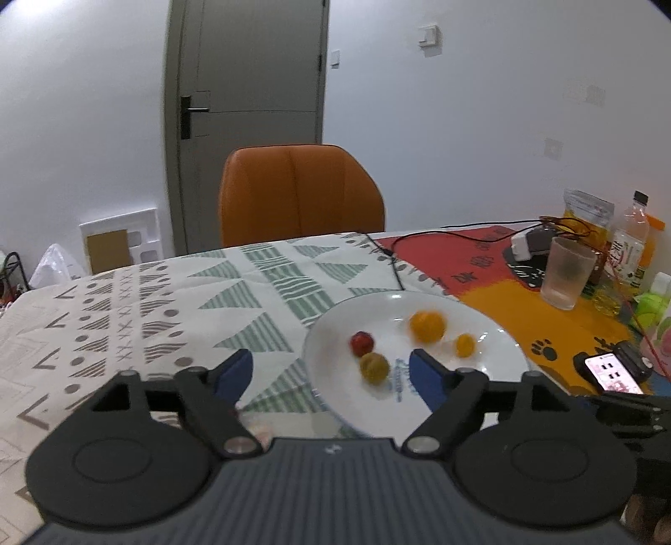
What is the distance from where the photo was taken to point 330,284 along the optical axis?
1.368ft

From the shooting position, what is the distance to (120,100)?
1067mm

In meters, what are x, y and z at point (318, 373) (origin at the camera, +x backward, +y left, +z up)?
(-0.237, 0.011, -0.073)

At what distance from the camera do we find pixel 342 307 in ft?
1.022

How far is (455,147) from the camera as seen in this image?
3.000 ft

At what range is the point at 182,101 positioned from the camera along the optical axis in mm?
1234

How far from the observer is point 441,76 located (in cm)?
85.9

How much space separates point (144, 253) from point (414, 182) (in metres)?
1.365

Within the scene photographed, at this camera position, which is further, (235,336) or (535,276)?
(535,276)

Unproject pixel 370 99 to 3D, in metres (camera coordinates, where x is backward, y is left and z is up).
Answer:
(-1.230, -0.172, 0.809)

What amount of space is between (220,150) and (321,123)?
599 millimetres

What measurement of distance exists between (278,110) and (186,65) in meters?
0.576

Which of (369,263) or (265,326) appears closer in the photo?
(265,326)

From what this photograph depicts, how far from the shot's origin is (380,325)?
32.1cm

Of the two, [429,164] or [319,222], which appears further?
[429,164]

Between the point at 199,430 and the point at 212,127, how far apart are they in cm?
164.5

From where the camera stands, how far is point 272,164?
2.469 ft

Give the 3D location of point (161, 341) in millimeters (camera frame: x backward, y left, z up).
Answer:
(-291, 182, -66)

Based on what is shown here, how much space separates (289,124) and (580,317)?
1.622 meters

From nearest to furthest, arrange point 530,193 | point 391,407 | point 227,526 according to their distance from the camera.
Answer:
point 227,526 → point 391,407 → point 530,193

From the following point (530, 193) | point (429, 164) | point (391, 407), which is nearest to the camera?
point (391, 407)

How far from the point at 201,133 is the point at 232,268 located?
128.6 cm

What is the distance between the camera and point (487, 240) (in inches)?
25.66
